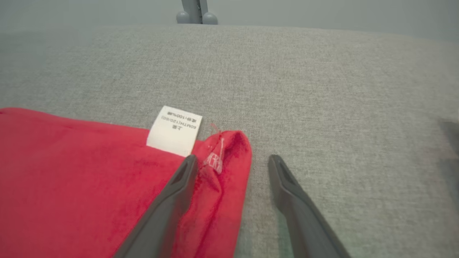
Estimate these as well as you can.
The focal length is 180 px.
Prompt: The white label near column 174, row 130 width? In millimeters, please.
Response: 27 mm

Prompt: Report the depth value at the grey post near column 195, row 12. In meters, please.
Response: 0.476 m

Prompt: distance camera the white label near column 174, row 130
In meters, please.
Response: 0.106 m

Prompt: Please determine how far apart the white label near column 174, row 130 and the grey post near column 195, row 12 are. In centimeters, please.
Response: 51.4 cm

